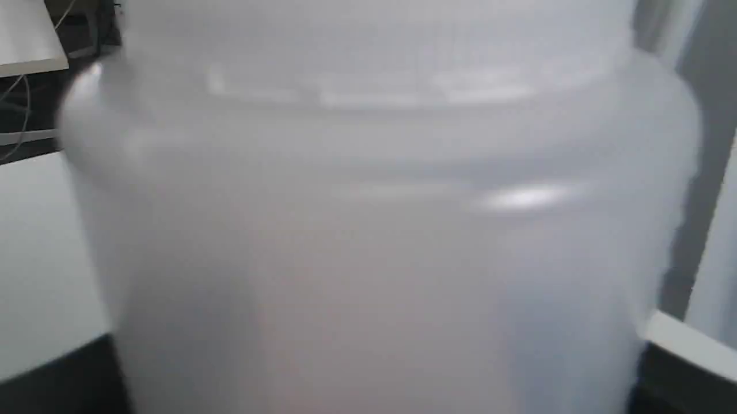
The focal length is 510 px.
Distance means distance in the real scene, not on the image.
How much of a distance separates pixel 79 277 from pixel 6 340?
7.1cm

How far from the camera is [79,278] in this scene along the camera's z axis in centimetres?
38.1

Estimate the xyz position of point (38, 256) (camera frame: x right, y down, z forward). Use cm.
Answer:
(-25.7, 4.8, 40.1)

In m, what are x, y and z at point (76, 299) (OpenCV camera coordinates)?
(-0.204, 0.073, 0.359)

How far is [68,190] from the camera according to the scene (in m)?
0.504

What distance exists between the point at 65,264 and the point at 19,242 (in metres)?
0.058

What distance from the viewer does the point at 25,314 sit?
13.42 inches

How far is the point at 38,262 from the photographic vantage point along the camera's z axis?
15.53 inches

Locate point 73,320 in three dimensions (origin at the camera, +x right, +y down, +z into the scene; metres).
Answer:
(-0.195, 0.083, 0.340)

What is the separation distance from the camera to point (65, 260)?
400 mm

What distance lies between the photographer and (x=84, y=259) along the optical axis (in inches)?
15.86

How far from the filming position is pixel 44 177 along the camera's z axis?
1.724ft

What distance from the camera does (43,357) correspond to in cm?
30.9
